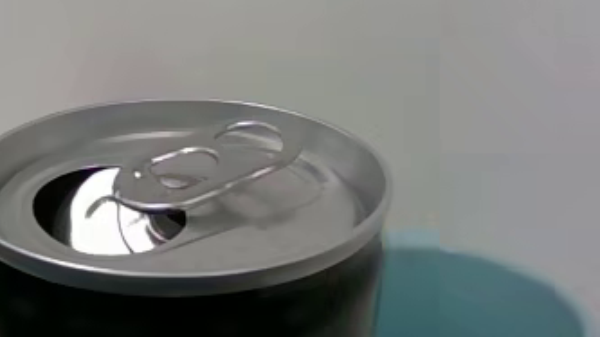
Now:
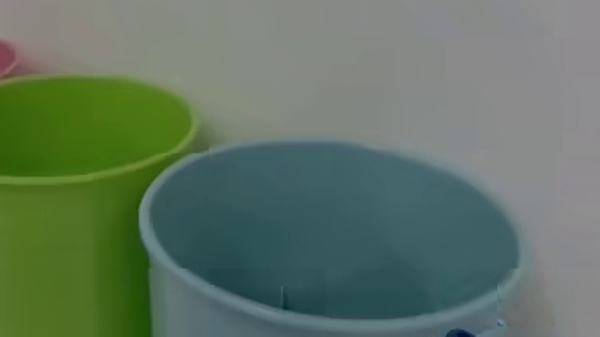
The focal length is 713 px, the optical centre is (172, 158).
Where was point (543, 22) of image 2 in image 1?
[586, 139]
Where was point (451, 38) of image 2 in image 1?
[509, 154]
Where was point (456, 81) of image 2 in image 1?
[517, 190]
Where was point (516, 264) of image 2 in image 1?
out of view
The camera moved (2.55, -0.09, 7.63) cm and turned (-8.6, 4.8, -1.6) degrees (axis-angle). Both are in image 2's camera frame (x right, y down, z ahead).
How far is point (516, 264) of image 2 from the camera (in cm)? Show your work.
Match in image 1: out of view, so can't triangulate
Estimated depth ~ 27.6 cm
